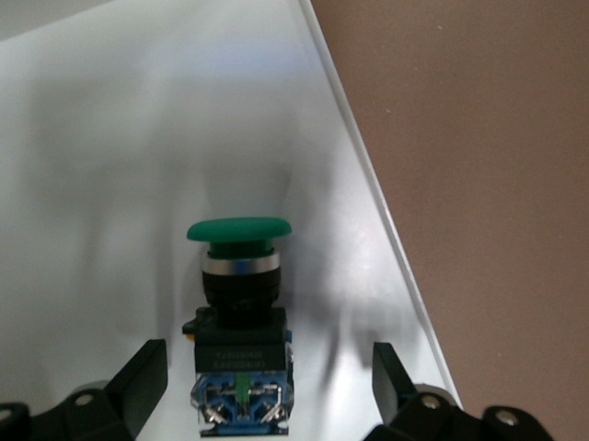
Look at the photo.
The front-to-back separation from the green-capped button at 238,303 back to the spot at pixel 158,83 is 0.032 m.
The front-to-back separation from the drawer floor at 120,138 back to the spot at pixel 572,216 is 0.058 m.
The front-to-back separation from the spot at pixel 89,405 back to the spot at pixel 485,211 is 0.121 m.
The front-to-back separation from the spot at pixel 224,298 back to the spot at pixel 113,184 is 0.035 m.
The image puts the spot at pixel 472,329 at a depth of 0.228 m.
